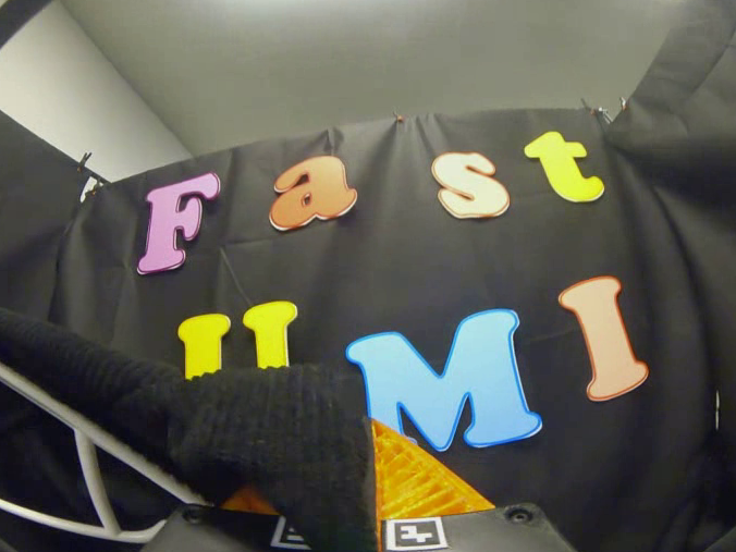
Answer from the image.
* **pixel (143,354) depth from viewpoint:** 63.7 cm
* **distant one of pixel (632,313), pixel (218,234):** Pixel (218,234)
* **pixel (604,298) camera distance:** 61.4 cm
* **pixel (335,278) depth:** 70.2 cm
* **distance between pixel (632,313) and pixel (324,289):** 67.3 cm
